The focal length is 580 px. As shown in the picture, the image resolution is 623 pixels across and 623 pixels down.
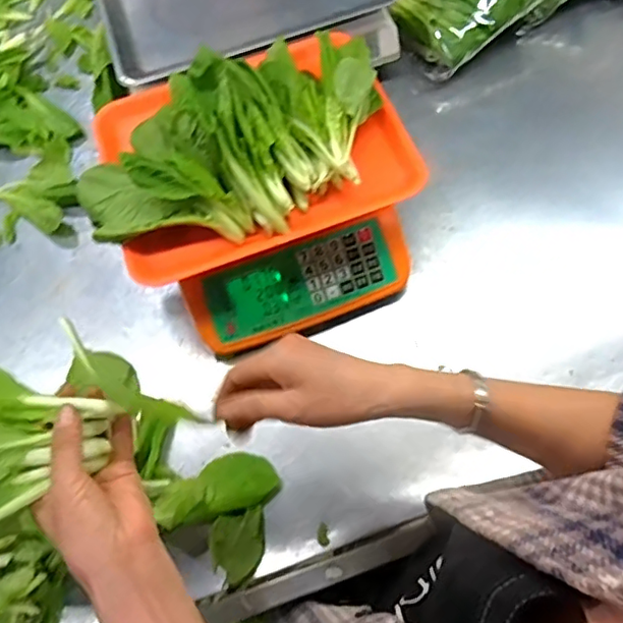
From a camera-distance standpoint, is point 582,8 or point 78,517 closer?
point 78,517

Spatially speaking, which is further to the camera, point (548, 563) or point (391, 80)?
point (391, 80)

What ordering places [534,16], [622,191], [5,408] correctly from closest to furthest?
[5,408], [622,191], [534,16]

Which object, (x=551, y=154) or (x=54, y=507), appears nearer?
(x=54, y=507)

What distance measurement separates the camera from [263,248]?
54.6 cm

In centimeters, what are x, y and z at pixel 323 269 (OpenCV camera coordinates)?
(1.3, -4.4, 59.8)

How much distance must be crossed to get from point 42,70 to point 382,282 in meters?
0.58

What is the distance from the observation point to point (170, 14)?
691 millimetres

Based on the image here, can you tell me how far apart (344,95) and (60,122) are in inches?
16.63

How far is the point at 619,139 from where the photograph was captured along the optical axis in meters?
0.68

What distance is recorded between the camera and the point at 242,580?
1.782 feet

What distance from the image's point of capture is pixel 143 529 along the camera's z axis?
40.3cm

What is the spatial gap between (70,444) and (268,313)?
0.821 feet

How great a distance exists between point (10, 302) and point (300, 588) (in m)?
0.45

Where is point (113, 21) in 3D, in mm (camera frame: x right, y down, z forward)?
(-236, -346, 681)

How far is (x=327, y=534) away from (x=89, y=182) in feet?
1.33

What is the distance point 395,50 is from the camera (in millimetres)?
703

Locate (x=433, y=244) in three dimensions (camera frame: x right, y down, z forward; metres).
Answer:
(0.141, -0.078, 0.664)

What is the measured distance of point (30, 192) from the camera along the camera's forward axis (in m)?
0.71

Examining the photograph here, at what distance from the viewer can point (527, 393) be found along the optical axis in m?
0.42

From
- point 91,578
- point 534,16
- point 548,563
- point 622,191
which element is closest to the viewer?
point 548,563

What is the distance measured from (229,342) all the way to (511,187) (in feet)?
1.23

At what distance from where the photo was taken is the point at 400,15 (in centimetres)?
73.9
